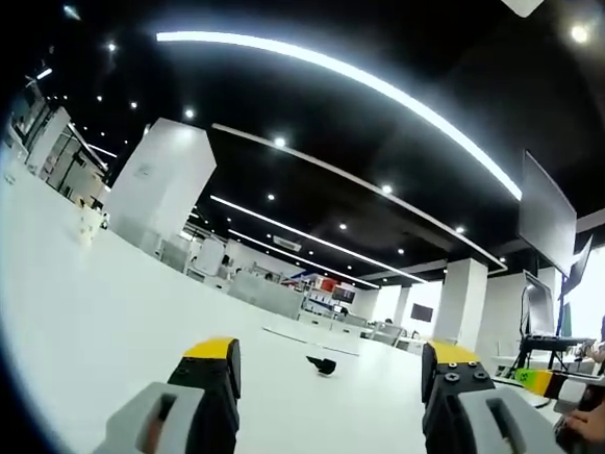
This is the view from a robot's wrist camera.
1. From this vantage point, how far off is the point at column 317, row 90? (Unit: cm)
Approximately 225.4 centimeters.
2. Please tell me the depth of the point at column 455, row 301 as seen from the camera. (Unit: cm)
Roughly 342.9 centimeters.
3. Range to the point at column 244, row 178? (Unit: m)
It's roughly 4.626 meters from the lens.
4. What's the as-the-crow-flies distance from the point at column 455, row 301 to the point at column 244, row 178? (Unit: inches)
It's about 202.9 inches.
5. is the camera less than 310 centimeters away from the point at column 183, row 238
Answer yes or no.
yes
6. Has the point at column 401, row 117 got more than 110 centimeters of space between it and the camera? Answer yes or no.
yes
